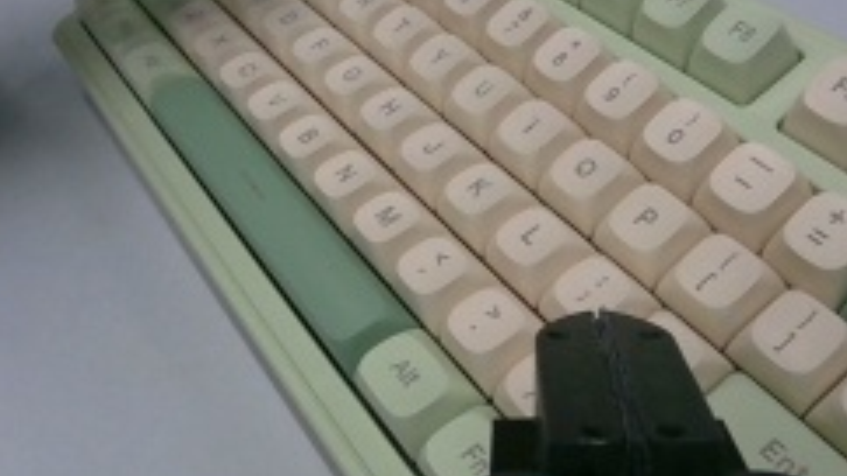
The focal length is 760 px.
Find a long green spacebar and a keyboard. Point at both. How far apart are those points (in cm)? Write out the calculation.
Long green spacebar: pixel (337, 295), depth: about 16.0 cm
Keyboard: pixel (474, 127), depth: about 17.9 cm
Difference in the image plane: about 4.9 cm
Depth difference = 17.9 - 16.0 = 1.9 cm
Distance = sqrt(difference in the image plane^2 + depth difference^2) = sqrt(4.9^2 + 1.9^2) = 5.3 cm
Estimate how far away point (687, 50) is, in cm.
17.2
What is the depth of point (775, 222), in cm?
14.3
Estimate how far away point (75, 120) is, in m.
0.261
